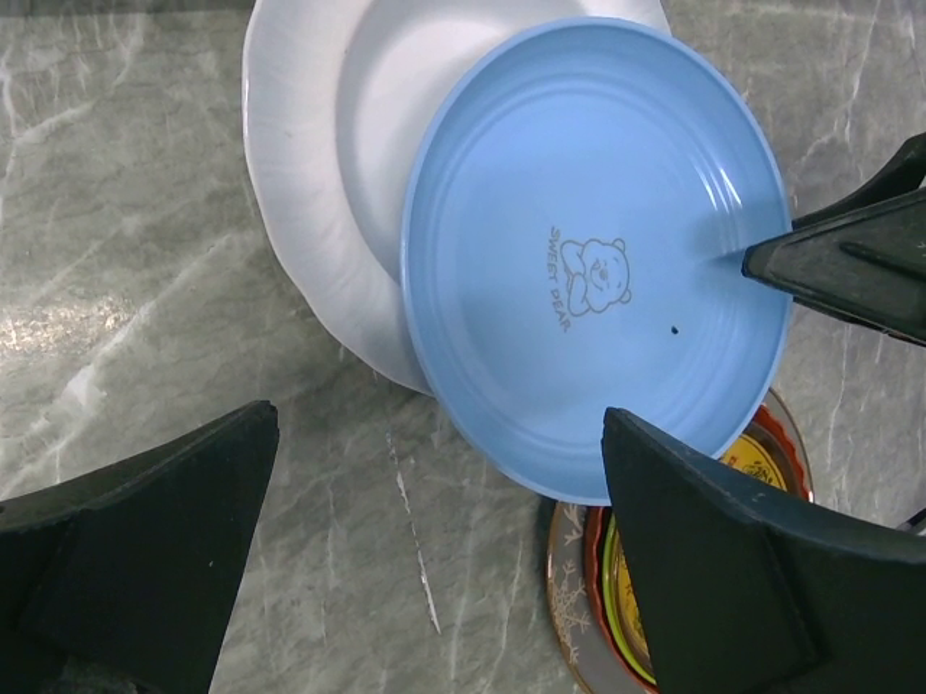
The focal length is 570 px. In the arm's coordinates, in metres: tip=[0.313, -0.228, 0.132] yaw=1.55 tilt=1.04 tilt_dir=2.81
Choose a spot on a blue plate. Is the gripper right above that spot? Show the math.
Blue plate: pixel (596, 181)
Where the gripper would land: (327, 407)
Offset right in the picture ≈ 0.101 m
Offset up in the picture ≈ 0.101 m
Picture right, in the arm's axes = (cos(yaw), sin(yaw)) = (cos(1.55), sin(1.55)) = (0.021, 1.000)
Picture up, in the arm's axes = (-sin(yaw), cos(yaw)) = (-1.000, 0.021)
Move = offset right × picture right + offset up × picture up = 0.101 × (0.021, 1.000) + 0.101 × (-1.000, 0.021) = (-0.099, 0.103) m
Target = tip + move = (0.313, -0.228) + (-0.099, 0.103) = (0.214, -0.125) m
Distance to move = √((-0.099)² + 0.103²) = 0.143 m
Lined up (within 0.02 m)? 0.143 ≥ 0.02, so no
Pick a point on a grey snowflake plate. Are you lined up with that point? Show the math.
Grey snowflake plate: pixel (593, 664)
Where the gripper would land: (327, 407)
Offset right in the picture ≈ 0.138 m
Offset up in the picture ≈ -0.132 m
Picture right, in the arm's axes = (cos(yaw), sin(yaw)) = (cos(1.55), sin(1.55)) = (0.021, 1.000)
Picture up, in the arm's axes = (-sin(yaw), cos(yaw)) = (-1.000, 0.021)
Move = offset right × picture right + offset up × picture up = 0.138 × (0.021, 1.000) + (-0.132) × (-1.000, 0.021) = (0.135, 0.135) m
Target = tip + move = (0.313, -0.228) + (0.135, 0.135) = (0.448, -0.093) m
Distance to move = √(0.135² + 0.135²) = 0.191 m
Lined up (within 0.02 m)? 0.191 ≥ 0.02, so no
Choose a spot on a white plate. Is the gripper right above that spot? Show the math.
White plate: pixel (349, 78)
Where the gripper would land: (327, 407)
Offset right in the picture ≈ -0.011 m (as if seen from straight overhead; perspective puts the point's pixel right of the landing spot)
Offset up in the picture ≈ 0.118 m
Picture right, in the arm's axes = (cos(yaw), sin(yaw)) = (cos(1.55), sin(1.55)) = (0.021, 1.000)
Picture up, in the arm's axes = (-sin(yaw), cos(yaw)) = (-1.000, 0.021)
Move = offset right × picture right + offset up × picture up = -0.011 × (0.021, 1.000) + 0.118 × (-1.000, 0.021) = (-0.118, -0.009) m
Target = tip + move = (0.313, -0.228) + (-0.118, -0.009) = (0.195, -0.237) m
Distance to move = √((-0.118)² + (-0.009)²) = 0.118 m
Lined up (within 0.02 m)? 0.118 ≥ 0.02, so no
